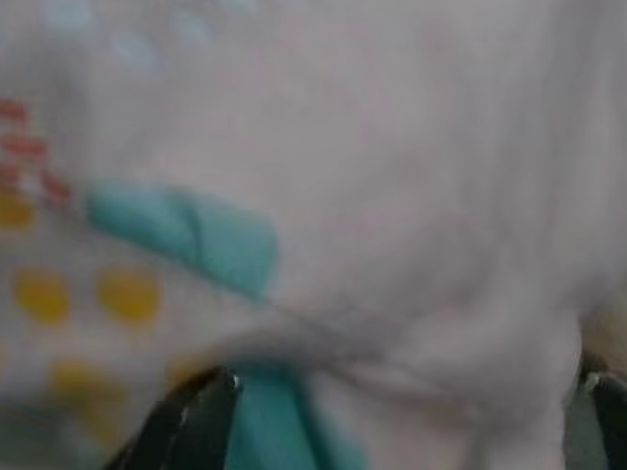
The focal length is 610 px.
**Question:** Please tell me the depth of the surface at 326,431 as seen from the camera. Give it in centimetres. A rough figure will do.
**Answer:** 12 centimetres

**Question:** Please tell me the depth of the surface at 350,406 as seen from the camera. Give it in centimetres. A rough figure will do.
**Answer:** 12 centimetres

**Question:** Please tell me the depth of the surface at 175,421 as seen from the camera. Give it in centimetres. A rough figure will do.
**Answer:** 8 centimetres

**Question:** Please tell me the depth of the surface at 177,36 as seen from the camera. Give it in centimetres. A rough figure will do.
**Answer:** 11 centimetres

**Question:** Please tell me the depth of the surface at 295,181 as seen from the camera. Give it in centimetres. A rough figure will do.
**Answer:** 10 centimetres

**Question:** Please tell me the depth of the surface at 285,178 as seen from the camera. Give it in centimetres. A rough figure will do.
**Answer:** 10 centimetres

